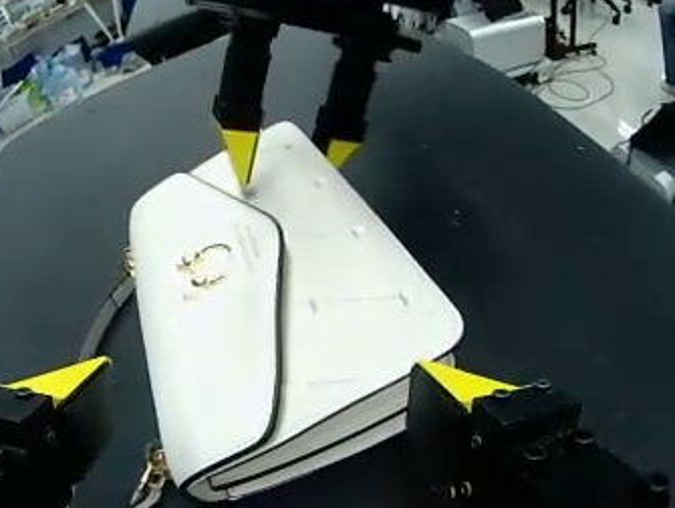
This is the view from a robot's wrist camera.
Is the distance from the camera to the spot at pixel x=158, y=238 greater than the distance to the spot at pixel x=184, y=45?
(1) Yes (2) No
-> (2) No
How far does the camera sit from the spot at pixel x=315, y=496?
(1) 11 inches (2) 18 inches (3) 4 inches (4) 7 inches
-> (4) 7 inches
how far past the spot at pixel x=418, y=478 is the spot at pixel x=47, y=113, depth-wise
(1) 116 inches (2) 242 inches
-> (1) 116 inches
